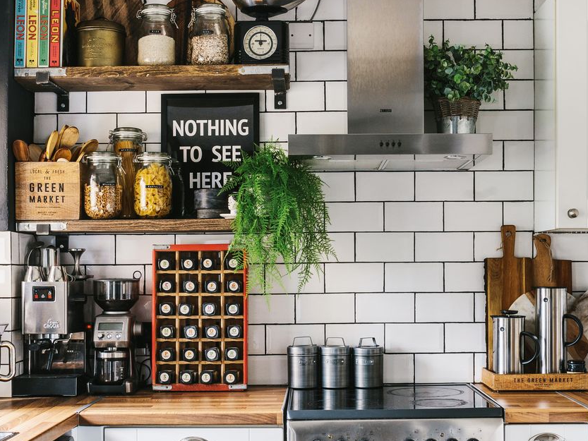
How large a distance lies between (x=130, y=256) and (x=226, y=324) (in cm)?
51

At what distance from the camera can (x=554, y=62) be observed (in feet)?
8.56

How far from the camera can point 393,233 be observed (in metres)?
2.85

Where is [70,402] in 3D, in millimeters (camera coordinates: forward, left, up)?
(2406, 769, -626)

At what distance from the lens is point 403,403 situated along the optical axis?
2.43 meters

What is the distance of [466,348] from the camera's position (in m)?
2.83

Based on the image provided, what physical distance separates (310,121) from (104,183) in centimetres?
86

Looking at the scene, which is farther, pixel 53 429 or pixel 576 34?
pixel 576 34

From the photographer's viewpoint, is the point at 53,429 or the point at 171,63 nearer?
the point at 53,429

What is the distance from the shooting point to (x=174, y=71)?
2.59 meters

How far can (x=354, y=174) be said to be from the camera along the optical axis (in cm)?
285

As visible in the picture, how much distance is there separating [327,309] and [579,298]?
992 mm

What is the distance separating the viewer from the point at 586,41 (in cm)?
260

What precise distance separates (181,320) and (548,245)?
1.46 m

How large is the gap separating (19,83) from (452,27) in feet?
5.65

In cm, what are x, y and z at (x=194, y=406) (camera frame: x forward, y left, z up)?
(236, 33, -62)

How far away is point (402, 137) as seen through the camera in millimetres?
2403

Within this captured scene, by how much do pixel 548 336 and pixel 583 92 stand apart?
35.7 inches

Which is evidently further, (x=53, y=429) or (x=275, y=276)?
(x=275, y=276)

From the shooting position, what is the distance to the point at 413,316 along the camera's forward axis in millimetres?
2838

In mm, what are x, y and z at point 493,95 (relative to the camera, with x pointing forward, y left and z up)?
(2862, -801, 502)
